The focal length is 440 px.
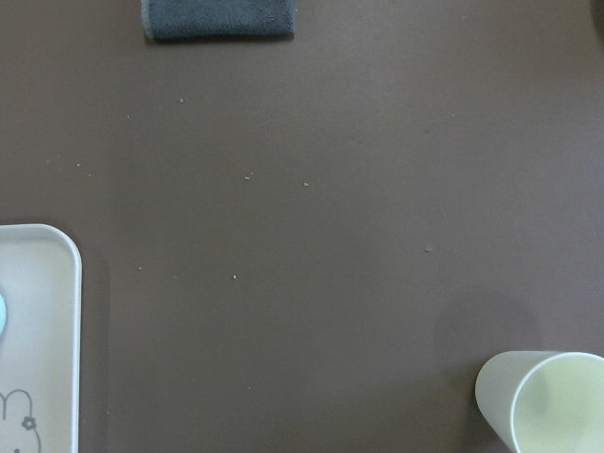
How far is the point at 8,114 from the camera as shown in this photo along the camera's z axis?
14.11 inches

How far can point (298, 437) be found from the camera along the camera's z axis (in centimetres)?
31.8

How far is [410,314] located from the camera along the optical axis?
0.329 m

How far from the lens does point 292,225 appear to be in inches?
13.39

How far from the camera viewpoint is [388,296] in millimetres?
331

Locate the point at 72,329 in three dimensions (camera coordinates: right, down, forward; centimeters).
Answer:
(-17.2, 7.7, 33.0)

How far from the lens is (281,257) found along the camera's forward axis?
0.337 metres

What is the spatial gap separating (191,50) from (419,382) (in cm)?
31.7

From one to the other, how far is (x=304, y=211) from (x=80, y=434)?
23.2 centimetres

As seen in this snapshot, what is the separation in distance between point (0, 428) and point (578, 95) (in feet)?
1.671

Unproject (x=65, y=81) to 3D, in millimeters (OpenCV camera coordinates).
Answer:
(-194, -119, 361)

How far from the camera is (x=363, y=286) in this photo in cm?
33.2

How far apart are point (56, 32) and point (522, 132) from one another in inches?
15.32

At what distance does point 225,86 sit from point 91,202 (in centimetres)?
14.1

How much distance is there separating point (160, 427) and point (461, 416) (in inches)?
8.58

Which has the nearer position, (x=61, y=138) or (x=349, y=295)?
(x=349, y=295)

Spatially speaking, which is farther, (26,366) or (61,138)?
(61,138)

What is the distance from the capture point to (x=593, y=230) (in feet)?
1.098

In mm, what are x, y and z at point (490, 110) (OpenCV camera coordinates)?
(150, -93, 350)

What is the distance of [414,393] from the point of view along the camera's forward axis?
1.052ft

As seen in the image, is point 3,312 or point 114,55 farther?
point 114,55
